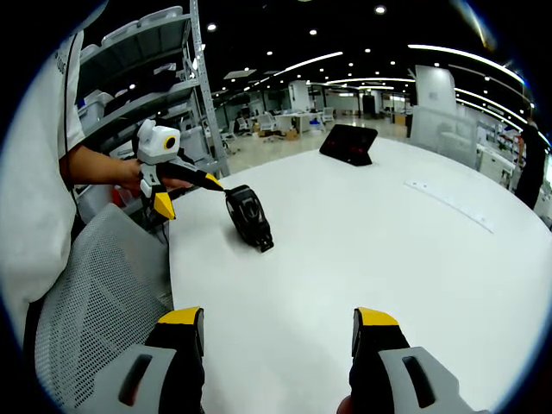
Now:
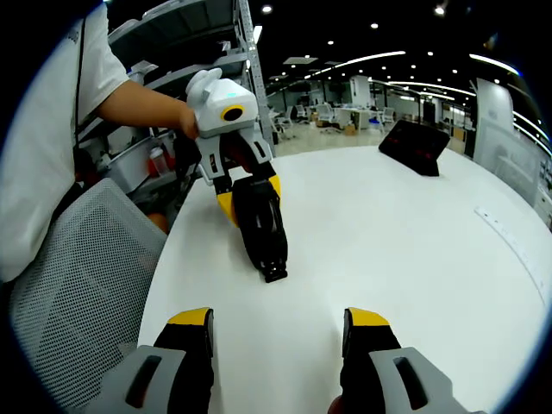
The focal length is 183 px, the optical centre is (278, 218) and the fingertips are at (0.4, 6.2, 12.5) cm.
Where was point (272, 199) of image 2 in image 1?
[255, 199]
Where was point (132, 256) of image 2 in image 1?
[142, 266]
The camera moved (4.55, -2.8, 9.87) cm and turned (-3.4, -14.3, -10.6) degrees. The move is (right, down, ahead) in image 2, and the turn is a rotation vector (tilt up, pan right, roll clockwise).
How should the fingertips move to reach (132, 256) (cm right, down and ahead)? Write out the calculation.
Match in image 1: (142, 266)
Lens distortion: too large to triangulate
Estimated depth ≈ 20.0 cm
Right of the camera ≈ -21.4 cm
Down from the camera ≈ 5.5 cm
Offset = (right, down, depth) - fingertips = (-21.4, 5.5, 20.0) - (0.4, 6.2, 12.5) = (-21.8, -0.7, 7.5) cm
Between the fingers? no
